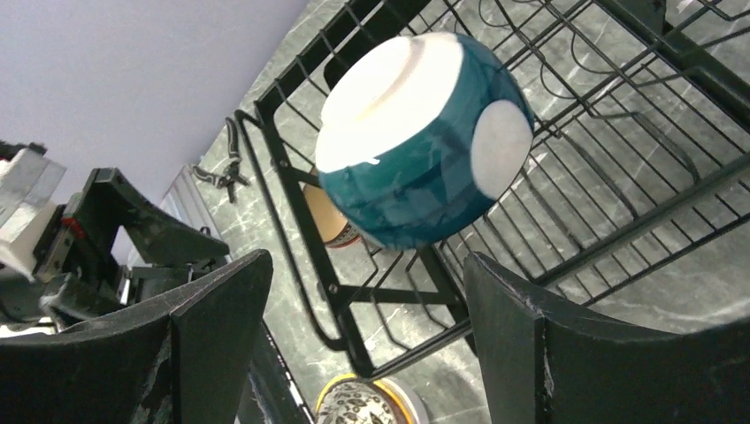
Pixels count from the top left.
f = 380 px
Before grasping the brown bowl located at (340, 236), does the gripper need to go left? yep
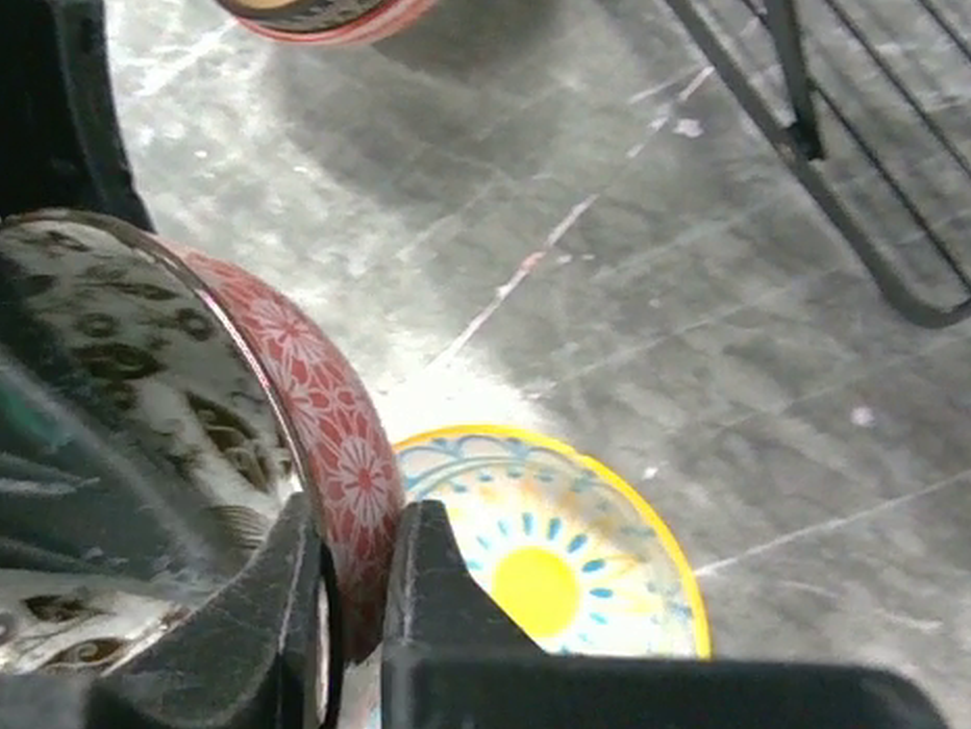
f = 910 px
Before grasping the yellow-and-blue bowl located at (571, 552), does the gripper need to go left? nope
